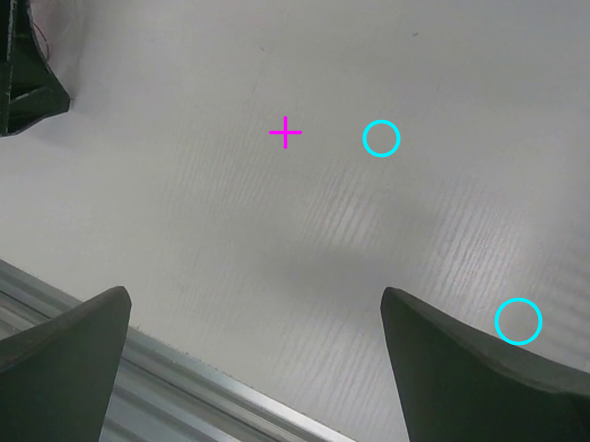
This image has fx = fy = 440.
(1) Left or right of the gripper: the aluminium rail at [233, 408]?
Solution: Left.
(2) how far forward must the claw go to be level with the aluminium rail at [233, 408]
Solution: Approximately 3.1 centimeters.
